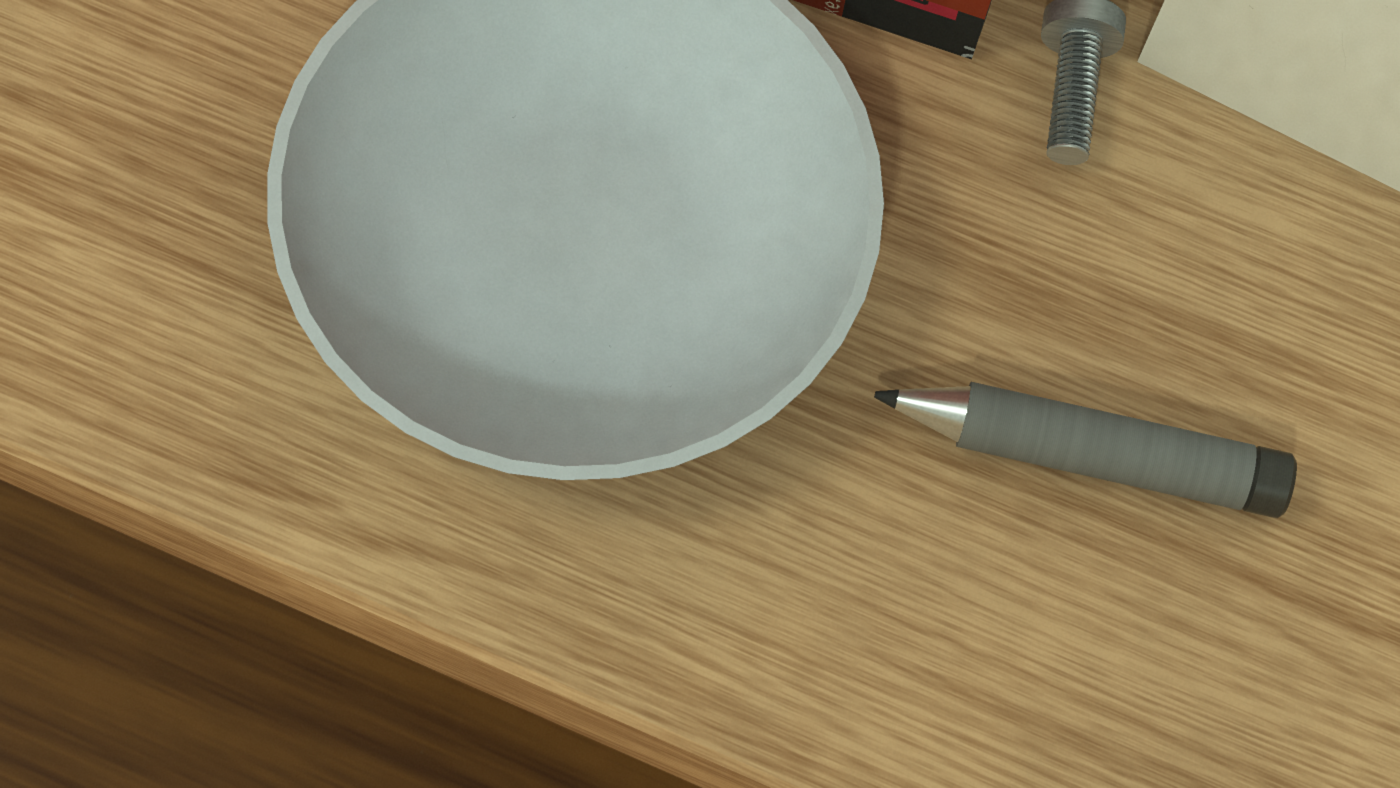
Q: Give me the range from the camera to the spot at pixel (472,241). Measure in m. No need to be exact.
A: Measured from the camera, the spot at pixel (472,241) is 0.59 m away.
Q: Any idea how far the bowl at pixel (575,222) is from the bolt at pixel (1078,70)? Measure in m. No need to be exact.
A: The actual distance between the bowl at pixel (575,222) and the bolt at pixel (1078,70) is close to 0.12 m.
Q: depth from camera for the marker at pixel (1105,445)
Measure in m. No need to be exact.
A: In camera coordinates, the marker at pixel (1105,445) has a depth of 0.57 m.
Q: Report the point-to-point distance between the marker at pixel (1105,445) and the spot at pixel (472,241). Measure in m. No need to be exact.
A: Going straight from the marker at pixel (1105,445) to the spot at pixel (472,241) covers 0.15 m.
